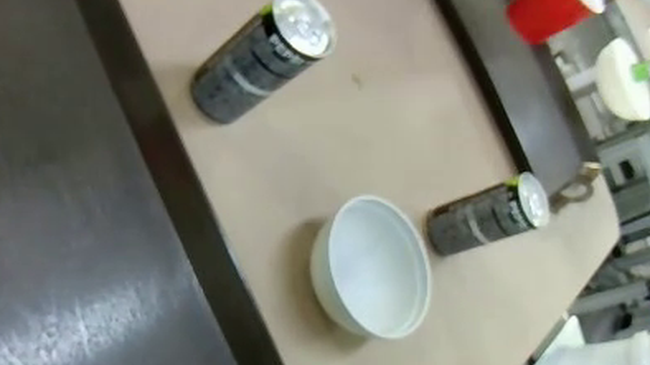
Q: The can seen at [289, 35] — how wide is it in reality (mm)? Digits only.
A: 47
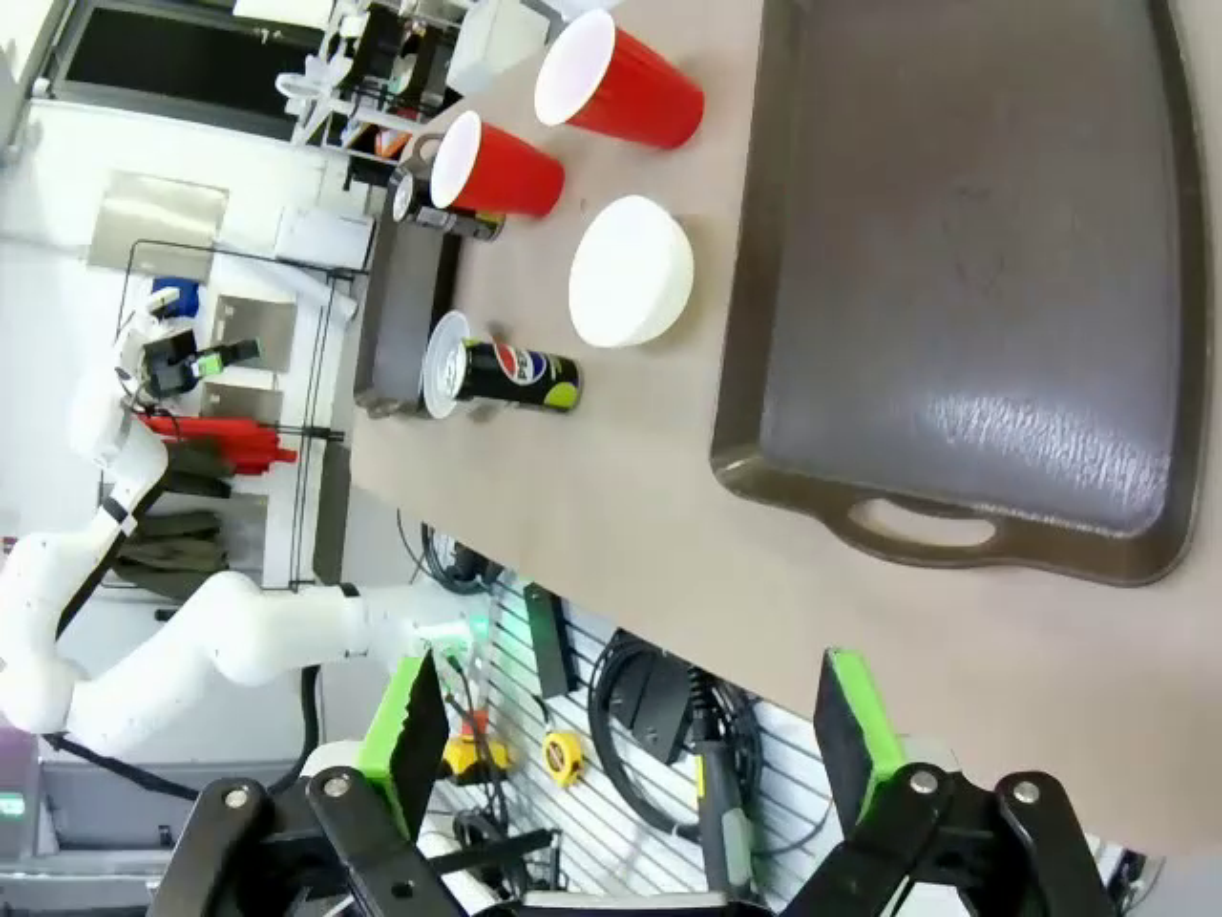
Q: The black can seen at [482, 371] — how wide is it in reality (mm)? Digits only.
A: 44
